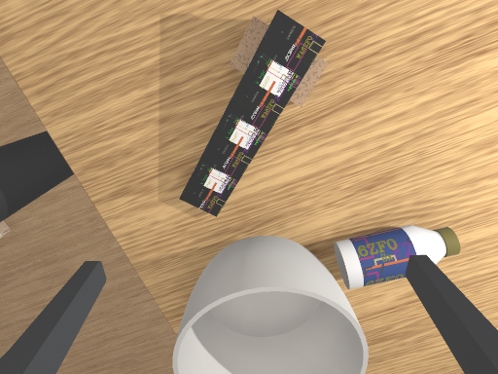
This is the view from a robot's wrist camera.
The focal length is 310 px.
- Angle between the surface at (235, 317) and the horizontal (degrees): 0 deg
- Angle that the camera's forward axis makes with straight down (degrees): 21 deg
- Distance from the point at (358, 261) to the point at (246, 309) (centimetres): 15.6 centimetres
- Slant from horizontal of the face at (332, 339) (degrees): 83 deg
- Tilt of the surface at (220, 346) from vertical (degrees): 11 deg
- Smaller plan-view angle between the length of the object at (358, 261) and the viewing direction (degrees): 78 deg
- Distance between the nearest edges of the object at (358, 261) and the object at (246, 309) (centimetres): 0.8 centimetres
